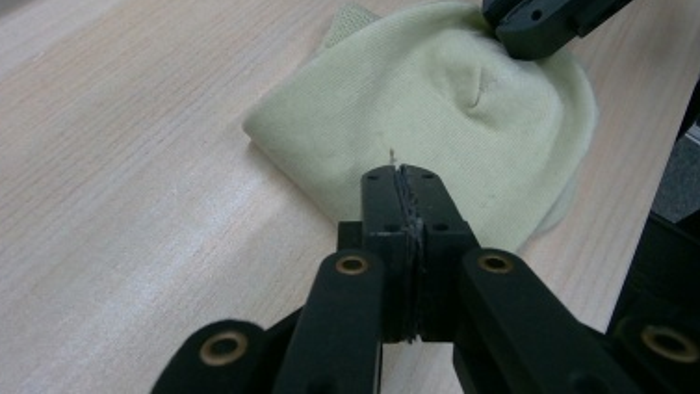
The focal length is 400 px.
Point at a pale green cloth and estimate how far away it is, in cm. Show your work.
Pixel: (411, 91)
Opposite edges: (274, 89), (587, 144)
Size in pixels = sqrt((587 - 274)^2 + (144 - 89)^2) = 318 px
Physical size ≈ 9.7 cm
Distance = focal length * physical size / size in pixels = 400 * 9.7 / 318 = 12.2 cm
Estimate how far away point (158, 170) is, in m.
0.118
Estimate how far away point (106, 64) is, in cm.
12.8
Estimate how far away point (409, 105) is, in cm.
12.1
